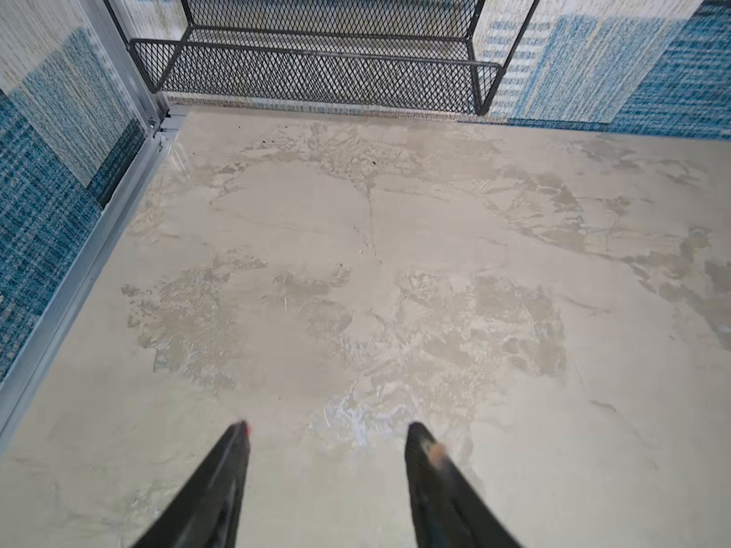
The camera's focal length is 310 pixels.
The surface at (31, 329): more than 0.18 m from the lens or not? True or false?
true

